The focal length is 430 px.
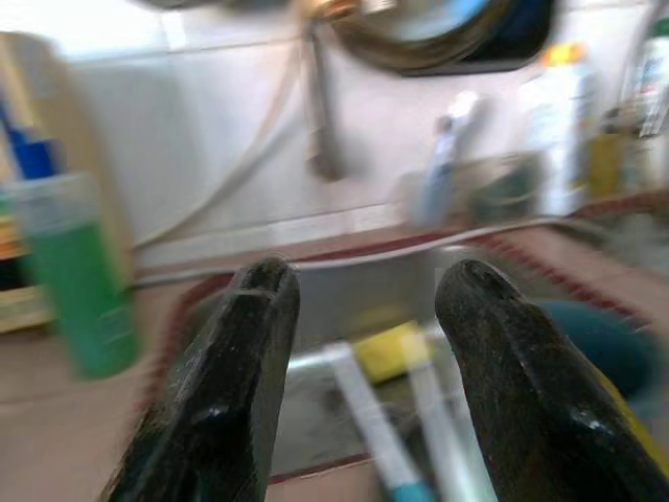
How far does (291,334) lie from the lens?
9.5cm

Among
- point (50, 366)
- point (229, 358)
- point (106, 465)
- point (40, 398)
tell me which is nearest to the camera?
point (229, 358)

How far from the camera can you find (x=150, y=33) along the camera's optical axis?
20.09 inches

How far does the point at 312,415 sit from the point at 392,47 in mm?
463

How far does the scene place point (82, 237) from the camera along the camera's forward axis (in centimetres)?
33.3

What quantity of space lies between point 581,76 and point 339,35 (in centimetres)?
31.5

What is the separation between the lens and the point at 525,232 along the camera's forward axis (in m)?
0.558

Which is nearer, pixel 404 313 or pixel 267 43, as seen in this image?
pixel 267 43

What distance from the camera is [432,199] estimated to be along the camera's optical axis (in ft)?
1.896

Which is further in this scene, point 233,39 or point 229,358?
point 233,39

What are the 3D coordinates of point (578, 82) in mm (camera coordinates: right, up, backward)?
(309, 211, -532)

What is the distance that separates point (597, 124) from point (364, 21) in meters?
0.427

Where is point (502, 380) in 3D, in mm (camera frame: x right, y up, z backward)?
(29, -23, -72)

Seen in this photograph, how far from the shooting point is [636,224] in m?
0.614

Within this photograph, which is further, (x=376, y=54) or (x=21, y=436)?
(x=376, y=54)

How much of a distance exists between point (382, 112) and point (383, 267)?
217mm

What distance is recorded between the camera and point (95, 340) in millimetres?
354

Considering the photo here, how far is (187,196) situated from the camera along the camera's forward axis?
0.575 m

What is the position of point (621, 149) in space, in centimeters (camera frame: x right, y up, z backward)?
(44.6, 15.3, -65.2)

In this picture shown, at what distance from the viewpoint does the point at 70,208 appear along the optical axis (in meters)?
0.327

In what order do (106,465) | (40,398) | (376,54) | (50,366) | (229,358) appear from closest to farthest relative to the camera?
(229,358), (106,465), (40,398), (50,366), (376,54)

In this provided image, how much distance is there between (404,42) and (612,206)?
40.1 cm

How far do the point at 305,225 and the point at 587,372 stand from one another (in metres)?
0.571
